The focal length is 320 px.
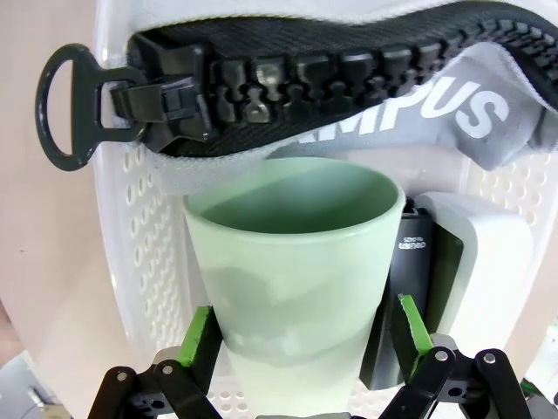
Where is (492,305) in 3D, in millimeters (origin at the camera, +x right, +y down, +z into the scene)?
(121, 52, 147)

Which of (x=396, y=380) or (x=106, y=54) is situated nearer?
(x=106, y=54)

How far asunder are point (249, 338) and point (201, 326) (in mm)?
21

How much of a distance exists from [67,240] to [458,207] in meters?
0.228

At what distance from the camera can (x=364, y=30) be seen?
5.7cm

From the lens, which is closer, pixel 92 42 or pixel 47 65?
pixel 47 65

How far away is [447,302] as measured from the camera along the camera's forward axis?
0.153m

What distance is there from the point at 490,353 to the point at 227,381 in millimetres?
192

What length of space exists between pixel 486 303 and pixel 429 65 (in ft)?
0.470

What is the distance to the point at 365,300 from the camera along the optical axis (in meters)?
0.103

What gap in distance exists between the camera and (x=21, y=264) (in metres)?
0.166

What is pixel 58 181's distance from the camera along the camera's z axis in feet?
0.506

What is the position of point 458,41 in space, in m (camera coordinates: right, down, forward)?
(0.043, -0.041, 0.059)

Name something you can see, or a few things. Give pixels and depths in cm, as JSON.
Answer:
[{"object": "black stapler", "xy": [418, 263], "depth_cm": 16.1}, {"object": "pouch", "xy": [454, 109], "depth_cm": 14.1}, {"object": "cup", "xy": [297, 263], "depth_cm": 8.7}]

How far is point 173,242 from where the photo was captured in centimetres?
16.4

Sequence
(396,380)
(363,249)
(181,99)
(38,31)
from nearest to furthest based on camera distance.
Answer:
(181,99) < (363,249) < (38,31) < (396,380)

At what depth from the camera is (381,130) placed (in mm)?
158

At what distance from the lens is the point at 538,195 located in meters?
0.139
